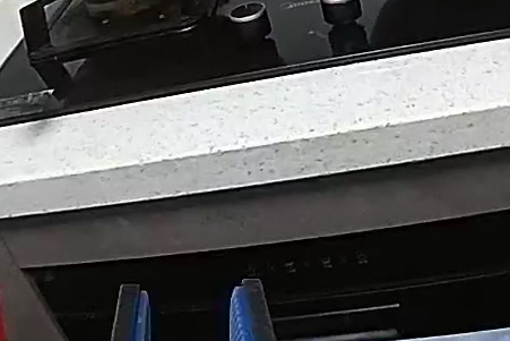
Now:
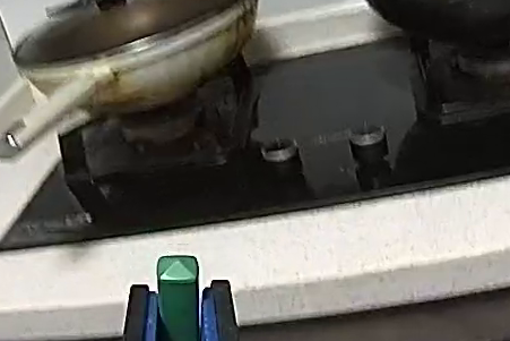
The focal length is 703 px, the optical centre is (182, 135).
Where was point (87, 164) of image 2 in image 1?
[50, 41]
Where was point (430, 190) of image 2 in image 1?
[406, 53]
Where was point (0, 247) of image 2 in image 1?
out of view
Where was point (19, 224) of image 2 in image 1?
out of view
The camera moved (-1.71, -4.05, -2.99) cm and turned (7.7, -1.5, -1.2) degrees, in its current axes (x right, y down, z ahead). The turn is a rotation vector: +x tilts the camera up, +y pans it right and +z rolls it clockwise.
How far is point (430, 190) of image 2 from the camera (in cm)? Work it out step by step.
Same point in image 1: (406, 53)
Lens distortion: too large to triangulate
Depth by eye ≈ 63.7 cm
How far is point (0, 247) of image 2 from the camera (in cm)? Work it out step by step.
Same point in image 1: out of view, so can't triangulate
Depth by eye ≈ 77.6 cm
